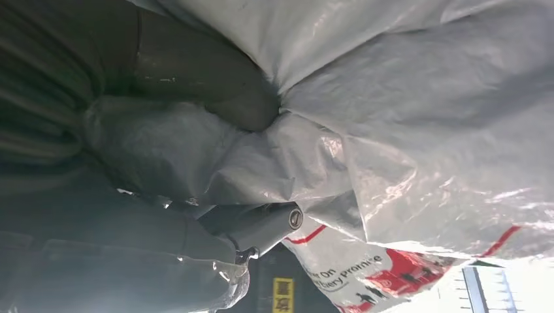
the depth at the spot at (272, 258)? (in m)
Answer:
I'd estimate 0.296 meters.
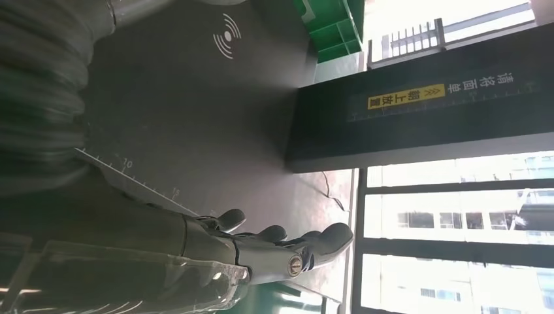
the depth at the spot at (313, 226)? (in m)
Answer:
I'd estimate 0.516 meters.
